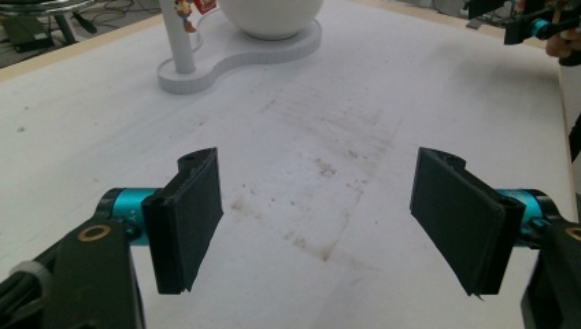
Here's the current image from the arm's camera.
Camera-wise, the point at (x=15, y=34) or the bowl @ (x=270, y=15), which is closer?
the bowl @ (x=270, y=15)
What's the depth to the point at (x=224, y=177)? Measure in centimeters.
23 cm
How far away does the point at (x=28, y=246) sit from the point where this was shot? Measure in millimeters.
179 mm
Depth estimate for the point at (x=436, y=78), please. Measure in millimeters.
355 mm
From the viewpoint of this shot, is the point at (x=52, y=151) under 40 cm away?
yes
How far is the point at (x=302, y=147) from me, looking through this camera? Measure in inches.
10 in
